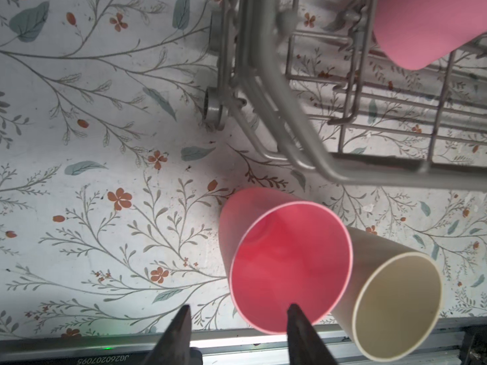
Prompt: If the beige plastic tumbler located at <399, 301> is dragged toward the upright pink plastic tumbler located at <291, 264>, which side of the beige plastic tumbler located at <399, 301> leads, left or right?
Response: left

Prompt: Could a small leftward step, from the camera's view, help line the gripper up with the beige plastic tumbler located at <399, 301>?
Response: no

Prompt: Quick one, camera's view: which side of the upright pink plastic tumbler located at <291, 264> is closer to the gripper, right or left?
Response: left

